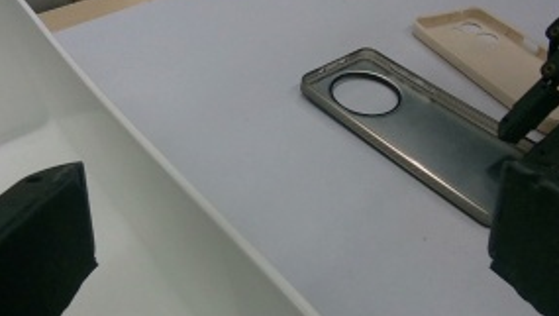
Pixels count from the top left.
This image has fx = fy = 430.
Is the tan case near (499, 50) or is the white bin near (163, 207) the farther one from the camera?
the tan case
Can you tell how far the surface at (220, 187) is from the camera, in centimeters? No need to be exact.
26 cm
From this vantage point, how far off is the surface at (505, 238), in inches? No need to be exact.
3 in
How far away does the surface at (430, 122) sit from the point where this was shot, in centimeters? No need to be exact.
32 cm
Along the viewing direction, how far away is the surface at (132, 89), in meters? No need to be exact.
0.33 m
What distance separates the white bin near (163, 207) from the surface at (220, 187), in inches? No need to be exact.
4 in
